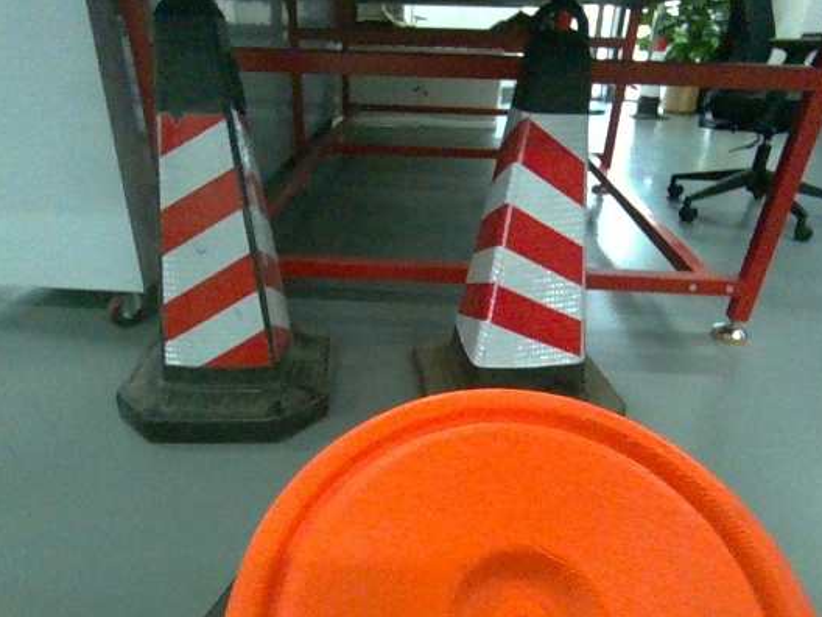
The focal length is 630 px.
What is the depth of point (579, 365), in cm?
112.9
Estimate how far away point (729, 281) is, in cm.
139.2
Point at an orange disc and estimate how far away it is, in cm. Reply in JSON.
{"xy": [502, 564], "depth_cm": 7.7}
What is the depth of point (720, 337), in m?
1.474
